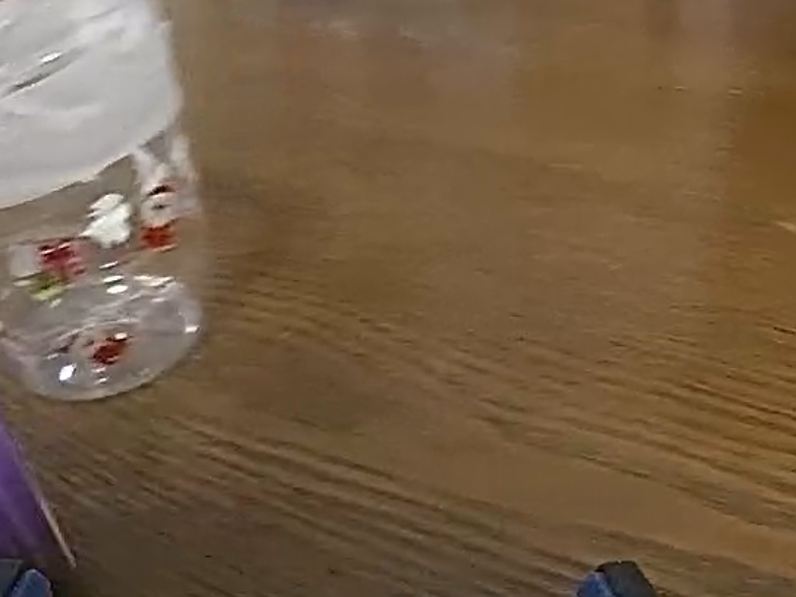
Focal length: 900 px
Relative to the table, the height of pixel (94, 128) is 71 mm.
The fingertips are 36 mm off the table.
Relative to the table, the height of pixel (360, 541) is 0 mm.
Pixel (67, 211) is 57 mm above the table.
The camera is 144 mm above the table.
